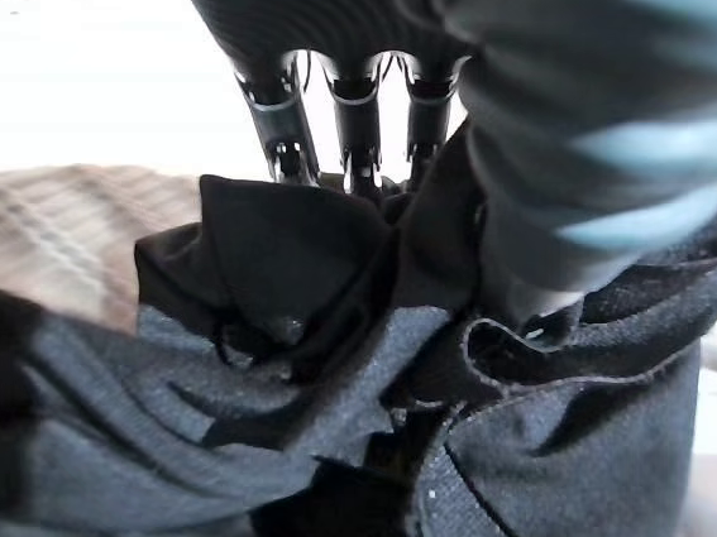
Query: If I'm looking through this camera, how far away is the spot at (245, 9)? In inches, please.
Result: around 3.1 in
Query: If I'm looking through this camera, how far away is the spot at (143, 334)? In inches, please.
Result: around 4.0 in
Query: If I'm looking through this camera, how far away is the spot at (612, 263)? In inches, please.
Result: around 2.7 in
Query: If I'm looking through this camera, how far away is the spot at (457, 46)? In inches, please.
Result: around 3.3 in
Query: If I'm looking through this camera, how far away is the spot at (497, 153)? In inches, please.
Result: around 2.6 in
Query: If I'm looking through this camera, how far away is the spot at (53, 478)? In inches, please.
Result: around 3.3 in
